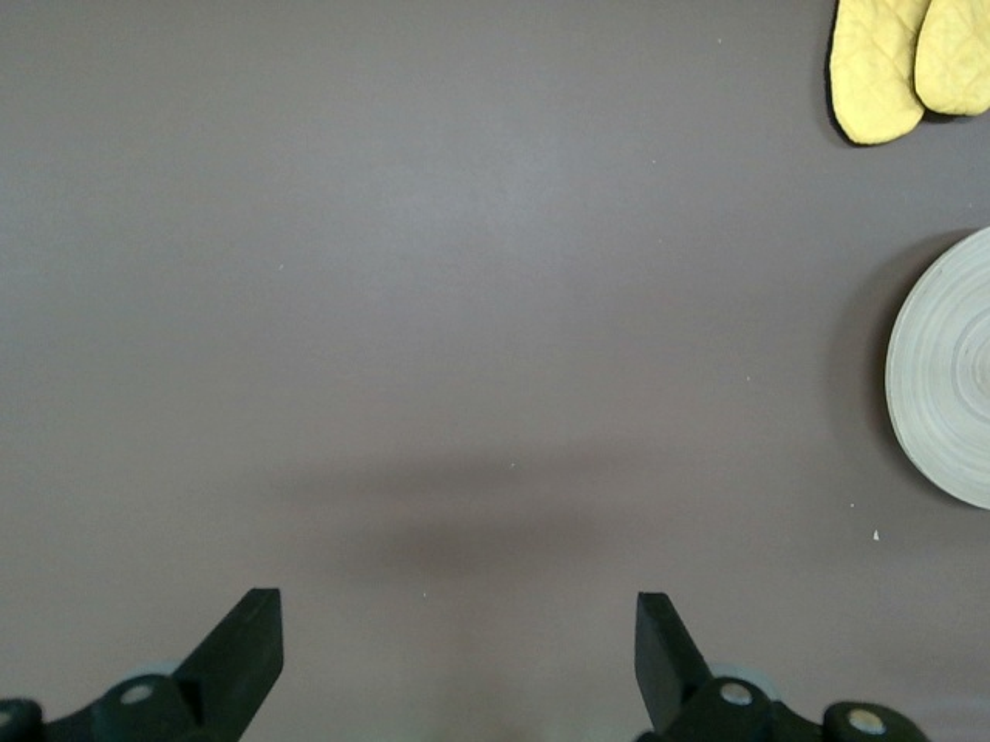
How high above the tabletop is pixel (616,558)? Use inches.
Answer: 0.0 in
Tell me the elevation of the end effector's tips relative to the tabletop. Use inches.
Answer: 17.0 in
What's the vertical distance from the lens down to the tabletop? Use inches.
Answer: 23.1 in
